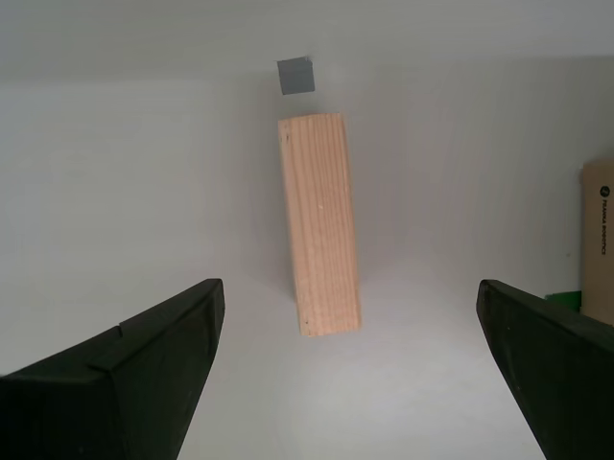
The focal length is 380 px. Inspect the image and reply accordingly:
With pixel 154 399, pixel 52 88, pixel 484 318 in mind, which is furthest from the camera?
pixel 52 88

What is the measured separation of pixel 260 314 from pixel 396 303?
0.101 m

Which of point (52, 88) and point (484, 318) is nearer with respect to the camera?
point (484, 318)

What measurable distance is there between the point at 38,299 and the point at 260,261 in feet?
0.516

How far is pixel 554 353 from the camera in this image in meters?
0.076

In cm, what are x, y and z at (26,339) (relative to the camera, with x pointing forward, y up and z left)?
(26.5, -7.5, 20.5)

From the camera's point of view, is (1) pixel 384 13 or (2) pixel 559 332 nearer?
(2) pixel 559 332

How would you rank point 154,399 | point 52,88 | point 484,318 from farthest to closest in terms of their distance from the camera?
1. point 52,88
2. point 484,318
3. point 154,399

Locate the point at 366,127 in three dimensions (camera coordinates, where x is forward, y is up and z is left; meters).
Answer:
(0.263, 0.074, -0.036)

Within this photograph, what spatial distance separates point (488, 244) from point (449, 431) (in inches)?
5.95

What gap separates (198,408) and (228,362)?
0.142 ft

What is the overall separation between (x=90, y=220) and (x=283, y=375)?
176 millimetres

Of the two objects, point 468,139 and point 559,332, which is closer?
point 559,332

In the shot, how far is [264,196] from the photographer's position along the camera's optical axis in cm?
26.3

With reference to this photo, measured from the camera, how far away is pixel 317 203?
20.1 centimetres

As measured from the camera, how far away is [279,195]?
263 mm

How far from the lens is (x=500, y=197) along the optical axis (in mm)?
275

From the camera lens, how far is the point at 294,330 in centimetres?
27.8

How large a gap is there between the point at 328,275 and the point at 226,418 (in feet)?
0.520

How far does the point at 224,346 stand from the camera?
0.276 m

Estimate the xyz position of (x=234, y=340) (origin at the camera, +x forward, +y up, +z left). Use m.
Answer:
(0.276, -0.078, 0.059)

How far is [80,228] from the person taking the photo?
258mm

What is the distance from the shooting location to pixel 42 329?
0.870 feet
